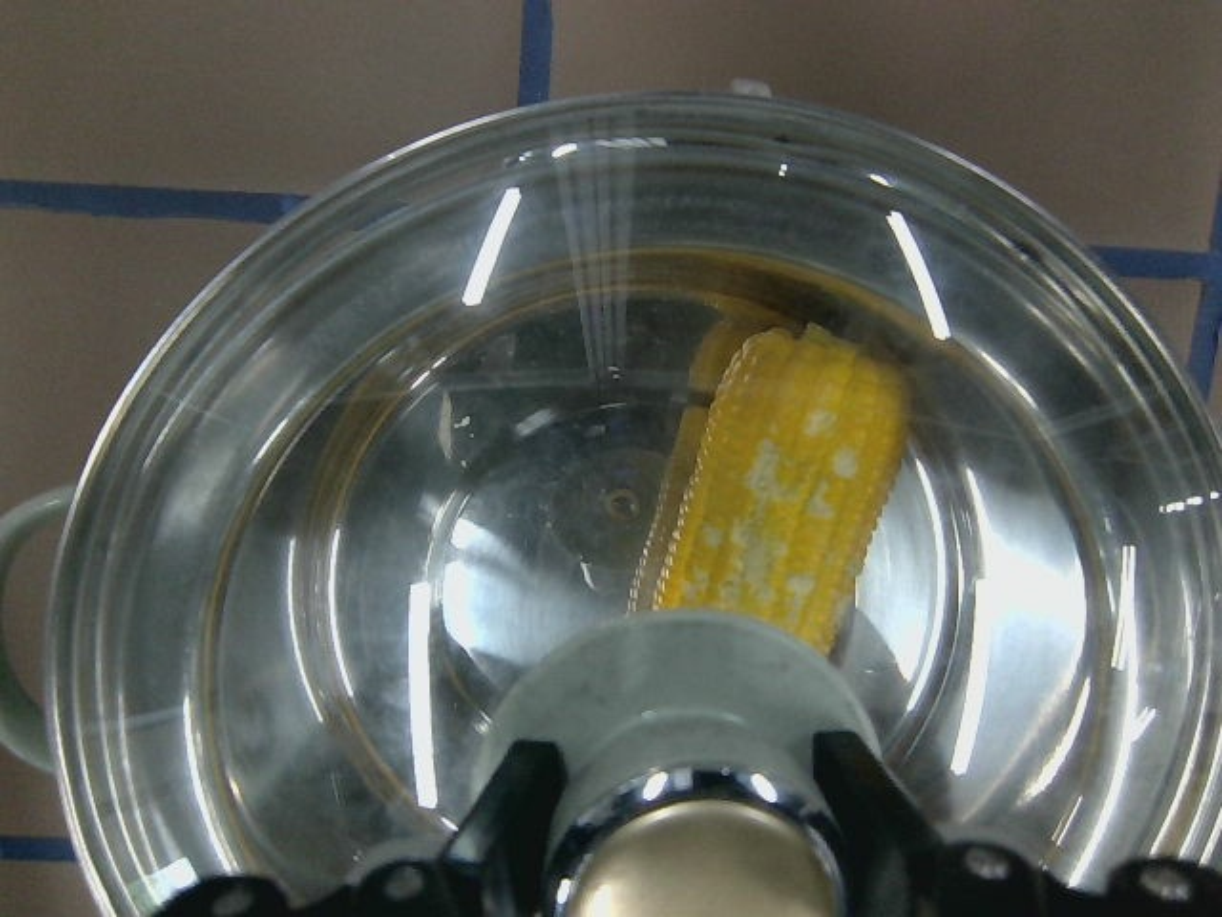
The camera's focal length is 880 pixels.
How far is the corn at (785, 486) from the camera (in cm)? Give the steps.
Physical size ≈ 4.8 cm
Opposite edges: (697, 454), (875, 519)
Size in the image = √((875 − 697)² + (519 − 454)²) = 189 px
Distance = focal length × physical size / size in the image = 880 × 4.8 / 189 = 22.3 cm
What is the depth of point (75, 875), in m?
0.333
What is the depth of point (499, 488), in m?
0.273
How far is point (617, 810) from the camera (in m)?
0.122
